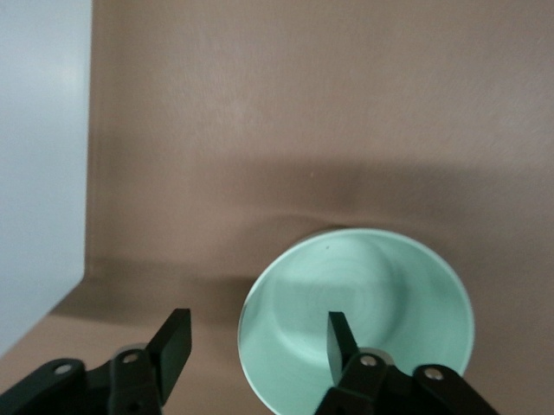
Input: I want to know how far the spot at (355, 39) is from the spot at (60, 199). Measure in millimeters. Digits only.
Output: 180
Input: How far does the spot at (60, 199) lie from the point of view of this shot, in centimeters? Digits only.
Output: 17.7
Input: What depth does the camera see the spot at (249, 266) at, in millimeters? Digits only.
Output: 209
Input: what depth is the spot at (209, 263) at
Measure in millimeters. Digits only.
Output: 208
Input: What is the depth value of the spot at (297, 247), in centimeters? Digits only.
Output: 18.9
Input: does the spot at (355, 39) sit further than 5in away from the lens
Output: Yes.
